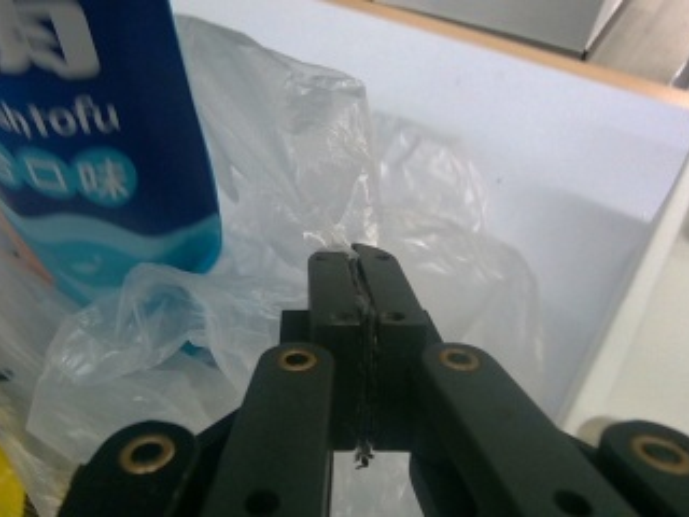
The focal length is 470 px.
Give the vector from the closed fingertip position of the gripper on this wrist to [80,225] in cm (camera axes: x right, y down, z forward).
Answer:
(-7.3, -1.6, 1.2)

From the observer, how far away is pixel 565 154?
10.85 inches

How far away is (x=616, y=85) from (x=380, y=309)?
328 millimetres

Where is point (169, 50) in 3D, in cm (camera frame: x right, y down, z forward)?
(-3.8, -4.5, 9.8)

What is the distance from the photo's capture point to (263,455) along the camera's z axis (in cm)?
5.3

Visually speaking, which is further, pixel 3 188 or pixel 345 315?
pixel 3 188

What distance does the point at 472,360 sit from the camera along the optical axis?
0.07 metres

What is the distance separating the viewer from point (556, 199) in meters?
0.25

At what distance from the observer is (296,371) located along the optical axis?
69mm

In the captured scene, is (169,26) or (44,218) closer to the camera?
(169,26)

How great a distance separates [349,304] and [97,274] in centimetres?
8.6

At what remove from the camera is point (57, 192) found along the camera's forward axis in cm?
11.6

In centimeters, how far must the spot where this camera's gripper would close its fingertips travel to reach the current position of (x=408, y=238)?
11.9

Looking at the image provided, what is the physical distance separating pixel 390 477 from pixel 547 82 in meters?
0.28

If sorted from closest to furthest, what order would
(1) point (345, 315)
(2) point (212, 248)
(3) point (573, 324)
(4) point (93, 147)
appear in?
1. (1) point (345, 315)
2. (4) point (93, 147)
3. (2) point (212, 248)
4. (3) point (573, 324)

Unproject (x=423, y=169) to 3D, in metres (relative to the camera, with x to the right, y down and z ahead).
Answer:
(0.043, -0.049, 0.263)

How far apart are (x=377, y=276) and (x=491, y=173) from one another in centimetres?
19.0

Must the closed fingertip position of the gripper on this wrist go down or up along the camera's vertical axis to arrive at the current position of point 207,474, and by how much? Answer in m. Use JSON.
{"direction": "down", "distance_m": 0.021}

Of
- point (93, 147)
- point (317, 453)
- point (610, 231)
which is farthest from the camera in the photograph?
point (610, 231)

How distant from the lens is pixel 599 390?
0.321 ft

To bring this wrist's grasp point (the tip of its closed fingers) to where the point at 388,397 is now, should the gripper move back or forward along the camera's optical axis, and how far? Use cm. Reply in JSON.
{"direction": "back", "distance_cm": 3.3}

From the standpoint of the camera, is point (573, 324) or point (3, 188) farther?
point (573, 324)

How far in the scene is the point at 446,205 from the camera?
246mm

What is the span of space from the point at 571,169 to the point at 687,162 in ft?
0.43

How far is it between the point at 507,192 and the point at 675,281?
8.4 cm

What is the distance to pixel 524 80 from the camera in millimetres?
324

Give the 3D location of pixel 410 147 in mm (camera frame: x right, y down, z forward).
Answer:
(37, -64, 273)
